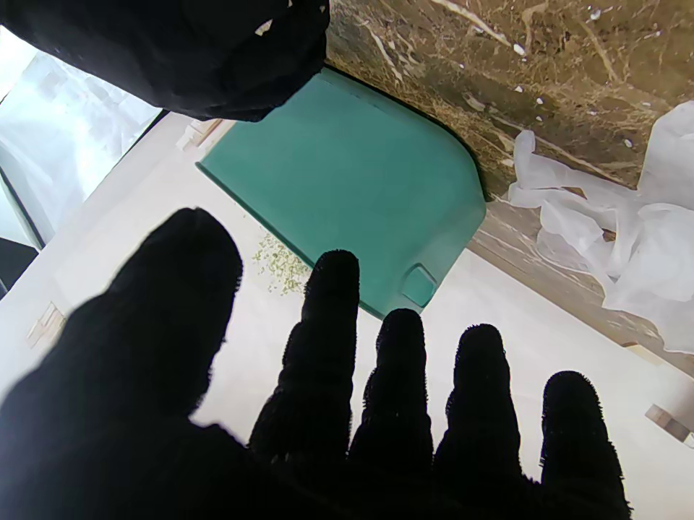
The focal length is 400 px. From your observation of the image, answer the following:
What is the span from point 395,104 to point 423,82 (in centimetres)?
5.0

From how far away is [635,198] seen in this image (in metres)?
0.204

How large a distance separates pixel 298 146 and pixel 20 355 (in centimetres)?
96.7

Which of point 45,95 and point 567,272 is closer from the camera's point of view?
point 567,272

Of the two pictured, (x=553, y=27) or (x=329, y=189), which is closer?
(x=553, y=27)

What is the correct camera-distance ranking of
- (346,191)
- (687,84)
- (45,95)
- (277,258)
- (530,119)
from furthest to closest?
(45,95) > (277,258) > (346,191) > (530,119) > (687,84)

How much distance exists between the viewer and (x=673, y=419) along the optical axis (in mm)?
459

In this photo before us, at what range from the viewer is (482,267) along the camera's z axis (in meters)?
0.633

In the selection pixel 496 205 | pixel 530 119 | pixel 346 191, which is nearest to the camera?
pixel 530 119

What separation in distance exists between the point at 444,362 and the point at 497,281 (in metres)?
0.153

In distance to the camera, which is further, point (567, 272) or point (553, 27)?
point (567, 272)

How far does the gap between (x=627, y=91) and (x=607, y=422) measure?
485mm

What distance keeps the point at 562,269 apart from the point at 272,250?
1.777 feet

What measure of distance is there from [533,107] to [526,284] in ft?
1.384

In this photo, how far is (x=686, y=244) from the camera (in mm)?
184

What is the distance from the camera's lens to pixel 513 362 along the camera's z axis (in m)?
0.561

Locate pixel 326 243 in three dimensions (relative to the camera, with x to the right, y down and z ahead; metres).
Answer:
(-0.014, -0.012, 0.289)

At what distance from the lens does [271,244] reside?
800 millimetres

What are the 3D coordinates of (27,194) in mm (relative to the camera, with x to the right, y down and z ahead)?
(-1580, -324, 2032)

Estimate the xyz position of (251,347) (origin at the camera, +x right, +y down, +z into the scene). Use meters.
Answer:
(-0.177, 0.164, 0.746)

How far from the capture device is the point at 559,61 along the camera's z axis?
0.171m

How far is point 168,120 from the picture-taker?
1.100m

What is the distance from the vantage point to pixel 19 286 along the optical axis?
102.1cm
